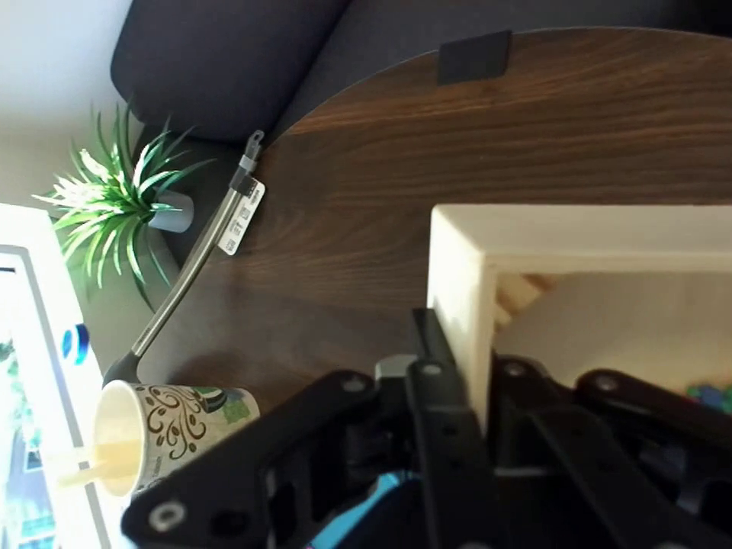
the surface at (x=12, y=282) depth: 170 centimetres.
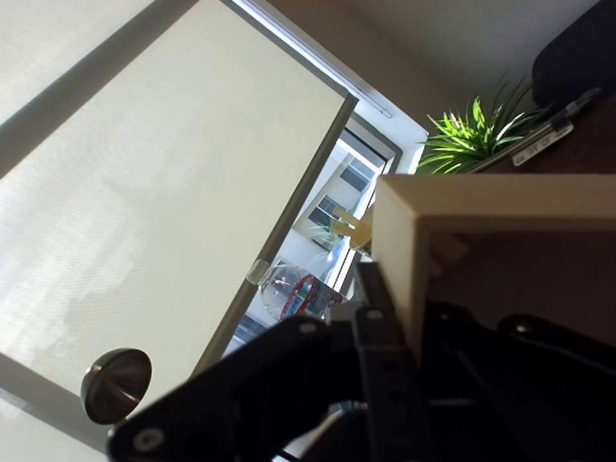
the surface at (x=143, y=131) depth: 129 centimetres.
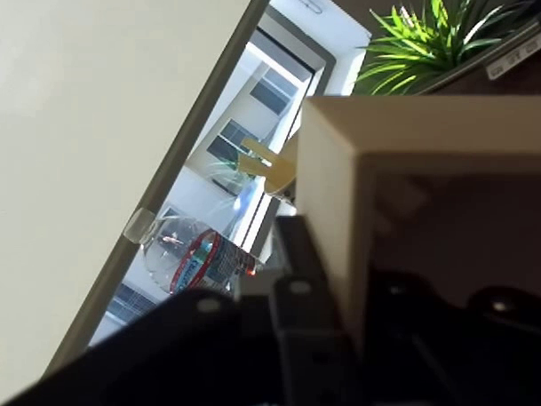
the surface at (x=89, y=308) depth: 119 centimetres.
